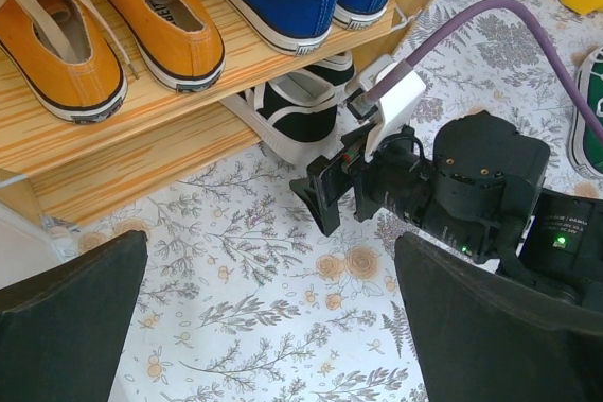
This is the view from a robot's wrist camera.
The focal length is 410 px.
[request] am i left of the outer orange shoe located at <178, 39>
[reply] no
[request] If we only count the gripper's forward direction, how far is the outer orange shoe located at <178, 39> from the fingertips? Round it. Use a full sentence.
[reply] Along where the gripper points, the separation between its tips and the outer orange shoe located at <178, 39> is 18 cm.
